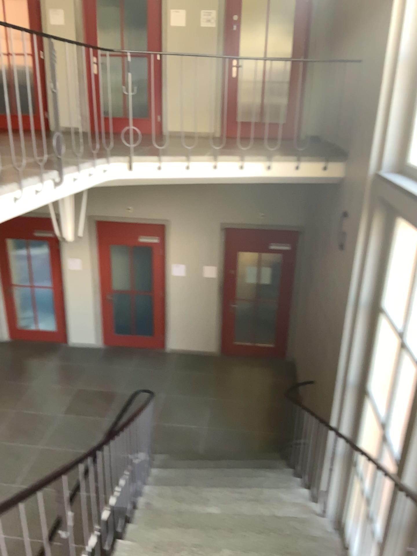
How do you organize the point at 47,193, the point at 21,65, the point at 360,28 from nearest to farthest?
the point at 21,65 < the point at 47,193 < the point at 360,28

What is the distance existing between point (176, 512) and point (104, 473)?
1.24m

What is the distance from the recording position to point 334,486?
4160 mm

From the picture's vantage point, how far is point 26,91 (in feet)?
9.35

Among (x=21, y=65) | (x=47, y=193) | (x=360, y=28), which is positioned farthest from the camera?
(x=360, y=28)

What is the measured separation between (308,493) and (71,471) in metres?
2.82

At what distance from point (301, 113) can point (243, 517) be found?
3764 mm

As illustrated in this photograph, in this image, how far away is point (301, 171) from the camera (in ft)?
15.6

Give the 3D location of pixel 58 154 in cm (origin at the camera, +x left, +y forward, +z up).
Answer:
(114, 354, 92)

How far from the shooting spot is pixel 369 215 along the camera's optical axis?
161 inches

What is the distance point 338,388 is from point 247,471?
1284mm

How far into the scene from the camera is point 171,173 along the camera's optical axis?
15.0 ft

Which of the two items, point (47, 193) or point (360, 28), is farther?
point (360, 28)

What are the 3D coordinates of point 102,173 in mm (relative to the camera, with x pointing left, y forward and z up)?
(953, 4164, 912)

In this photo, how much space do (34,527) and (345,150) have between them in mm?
3966

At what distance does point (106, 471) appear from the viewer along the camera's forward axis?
2.97 meters

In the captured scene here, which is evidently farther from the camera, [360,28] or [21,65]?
[360,28]

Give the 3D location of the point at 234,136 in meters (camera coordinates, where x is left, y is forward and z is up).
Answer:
(-0.25, 4.62, 1.38)

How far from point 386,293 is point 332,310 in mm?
1001

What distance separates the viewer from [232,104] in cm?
455

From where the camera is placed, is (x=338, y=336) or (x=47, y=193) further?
(x=338, y=336)

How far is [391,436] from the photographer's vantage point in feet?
11.2

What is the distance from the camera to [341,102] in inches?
176
